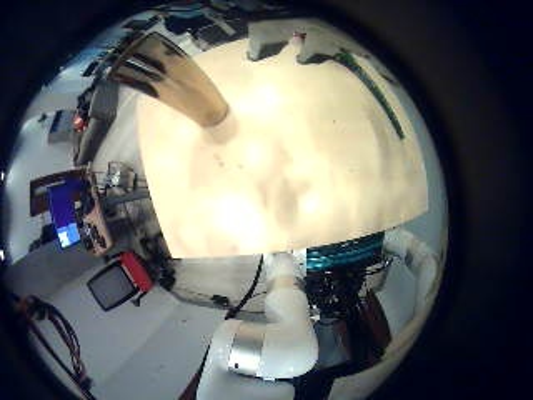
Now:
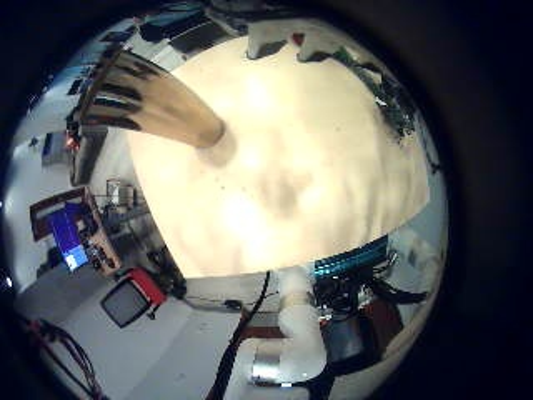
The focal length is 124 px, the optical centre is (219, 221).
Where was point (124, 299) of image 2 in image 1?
[111, 282]
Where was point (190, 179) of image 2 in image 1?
[192, 157]
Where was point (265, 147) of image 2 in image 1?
[266, 133]
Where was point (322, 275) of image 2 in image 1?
[312, 269]
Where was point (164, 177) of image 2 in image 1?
[167, 154]
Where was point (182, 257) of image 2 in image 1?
[174, 236]
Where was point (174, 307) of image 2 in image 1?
[160, 297]
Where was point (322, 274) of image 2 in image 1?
[312, 267]
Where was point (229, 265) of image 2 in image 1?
[219, 247]
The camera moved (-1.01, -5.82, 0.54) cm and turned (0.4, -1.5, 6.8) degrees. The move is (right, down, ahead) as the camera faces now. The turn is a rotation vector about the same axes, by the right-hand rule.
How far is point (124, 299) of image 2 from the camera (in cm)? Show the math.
Match in image 1: (111, 282)
Lens distortion: too large to triangulate
Estimated depth ≈ 105.4 cm
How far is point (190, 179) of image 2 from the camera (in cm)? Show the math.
Match in image 1: (192, 157)
Lens distortion: too large to triangulate
Estimated depth ≈ 34.0 cm
